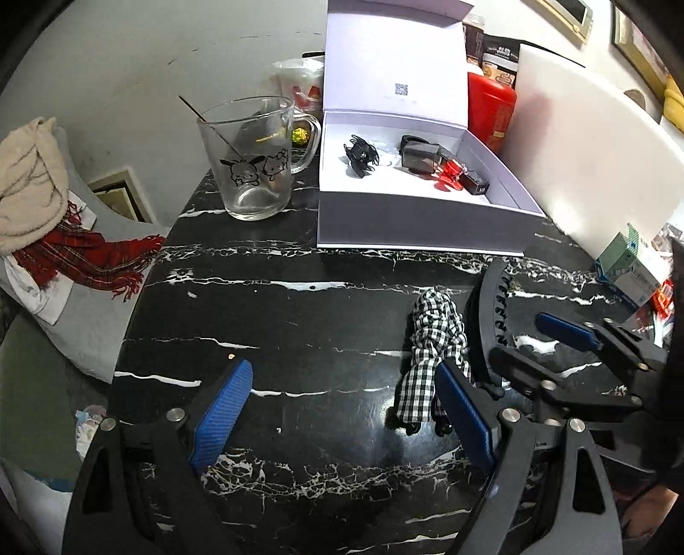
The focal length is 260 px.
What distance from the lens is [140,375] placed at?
0.149 meters

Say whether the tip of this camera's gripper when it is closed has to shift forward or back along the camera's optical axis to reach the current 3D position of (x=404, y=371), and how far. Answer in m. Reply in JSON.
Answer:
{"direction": "forward", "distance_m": 0.037}

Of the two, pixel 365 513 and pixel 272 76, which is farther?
pixel 272 76

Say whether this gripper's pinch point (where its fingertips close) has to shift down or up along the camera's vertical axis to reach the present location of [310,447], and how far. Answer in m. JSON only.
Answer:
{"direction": "down", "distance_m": 0.061}

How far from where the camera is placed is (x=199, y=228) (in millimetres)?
242

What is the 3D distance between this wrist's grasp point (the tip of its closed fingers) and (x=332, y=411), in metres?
0.047

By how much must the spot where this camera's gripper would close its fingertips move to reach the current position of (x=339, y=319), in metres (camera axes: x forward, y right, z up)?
(0.059, -0.001, 0.012)

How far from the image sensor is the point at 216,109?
7.31 inches

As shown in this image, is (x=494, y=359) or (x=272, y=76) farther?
(x=272, y=76)

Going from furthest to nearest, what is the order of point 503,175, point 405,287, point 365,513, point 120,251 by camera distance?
point 120,251 → point 503,175 → point 405,287 → point 365,513

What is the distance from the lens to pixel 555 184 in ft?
0.886

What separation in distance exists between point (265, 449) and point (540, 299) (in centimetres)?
27.4

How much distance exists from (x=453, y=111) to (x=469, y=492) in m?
0.460

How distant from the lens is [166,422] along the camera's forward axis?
6.2 cm

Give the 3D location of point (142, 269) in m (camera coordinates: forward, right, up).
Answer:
(0.555, -0.529, 0.053)

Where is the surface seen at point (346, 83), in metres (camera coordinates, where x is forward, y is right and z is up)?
(0.291, 0.007, 0.294)

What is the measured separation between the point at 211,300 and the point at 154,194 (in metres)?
0.744

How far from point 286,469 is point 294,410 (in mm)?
40

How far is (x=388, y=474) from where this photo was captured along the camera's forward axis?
0.127 m

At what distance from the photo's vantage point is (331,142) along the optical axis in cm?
34.9

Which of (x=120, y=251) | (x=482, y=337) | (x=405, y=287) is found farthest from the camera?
(x=120, y=251)

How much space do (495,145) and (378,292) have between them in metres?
0.368

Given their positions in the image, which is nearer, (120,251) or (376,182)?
(376,182)

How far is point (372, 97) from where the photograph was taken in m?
0.302

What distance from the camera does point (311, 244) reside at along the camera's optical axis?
0.763 ft

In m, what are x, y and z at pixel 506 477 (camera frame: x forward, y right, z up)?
(0.043, 0.042, -0.048)

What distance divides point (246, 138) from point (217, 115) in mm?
69
